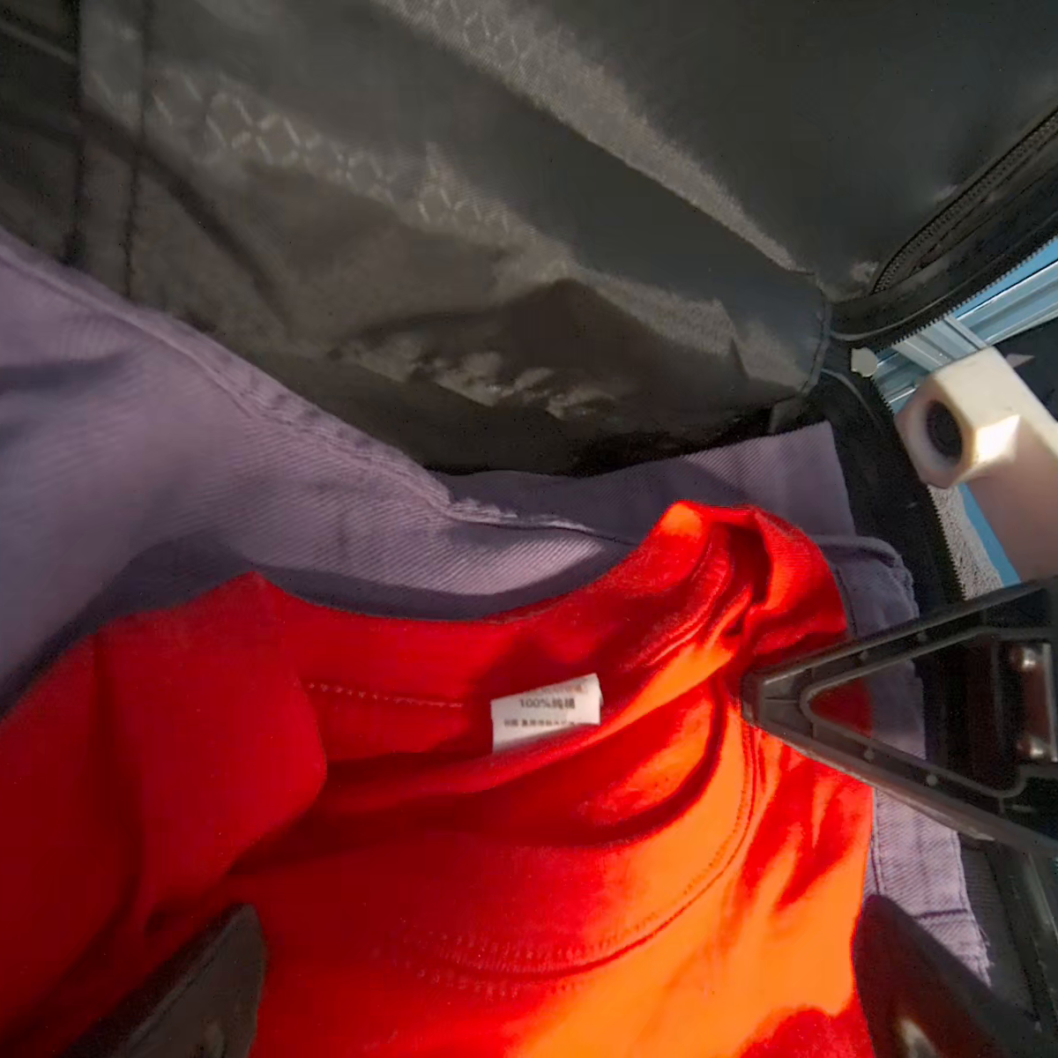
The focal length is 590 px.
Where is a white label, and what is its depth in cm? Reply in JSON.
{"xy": [546, 709], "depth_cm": 14.5}
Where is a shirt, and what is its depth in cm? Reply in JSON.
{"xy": [560, 927], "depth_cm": 12.2}
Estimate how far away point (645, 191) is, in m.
0.15
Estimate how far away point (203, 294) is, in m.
0.12
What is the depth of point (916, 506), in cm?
24.2
